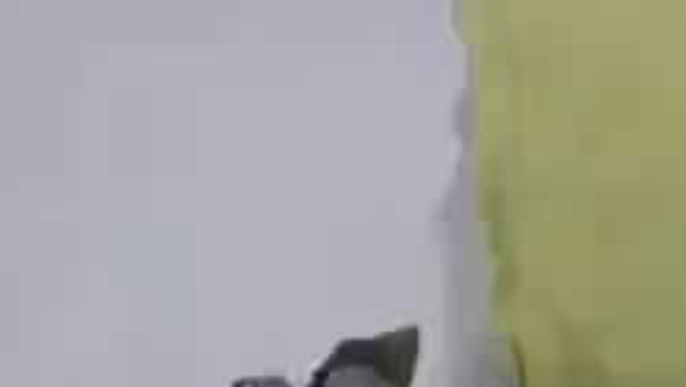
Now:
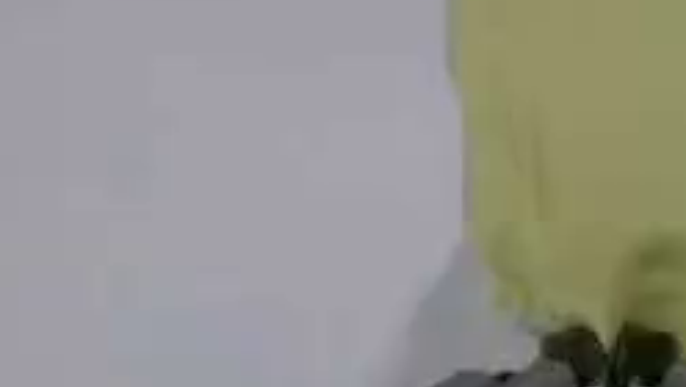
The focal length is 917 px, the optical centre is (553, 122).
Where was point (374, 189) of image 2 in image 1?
[367, 173]
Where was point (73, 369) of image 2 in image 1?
[59, 376]
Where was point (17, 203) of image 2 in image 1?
[2, 210]
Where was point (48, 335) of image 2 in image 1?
[33, 343]
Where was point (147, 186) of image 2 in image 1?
[134, 185]
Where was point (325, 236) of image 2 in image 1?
[317, 224]
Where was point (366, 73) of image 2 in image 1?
[356, 56]
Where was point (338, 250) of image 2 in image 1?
[331, 238]
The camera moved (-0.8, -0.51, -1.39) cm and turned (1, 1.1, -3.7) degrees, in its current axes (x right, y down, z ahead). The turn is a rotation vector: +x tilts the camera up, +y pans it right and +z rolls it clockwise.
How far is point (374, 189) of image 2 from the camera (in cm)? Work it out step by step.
In image 1: (367, 173)
Lens distortion: small
Corrected for the turn = (367, 173) rotated by (-1, -1.1, 3.7) degrees = (345, 177)
Parallax in x = 345 - 374 = -29 px
Pixels from centre = 345 - 553 = -208 px
Depth = (focal length · move right - pixels from centre · move ahead) / parallax = (917 · (-0.8) - (-208) · (-1.39)) / (-29) = (-733.6 - 289.12) / (-29) = -1022.72 / (-29) = 35.3 cm
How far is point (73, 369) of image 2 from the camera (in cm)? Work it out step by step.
In image 1: (59, 376)
Lens distortion: small
Corrected for the turn = (59, 376) rotated by (-1, -1.1, 3.7) degrees = (17, 363)
Parallax in x = 17 - 73 = -56 px
Pixels from centre = 17 - 553 = -536 px
Depth = (focal length · move right - pixels from centre · move ahead) / parallax = (917 · (-0.8) - (-536) · (-1.39)) / (-56) = (-733.6 - 745.04) / (-56) = -1478.64 / (-56) = 26.4 cm
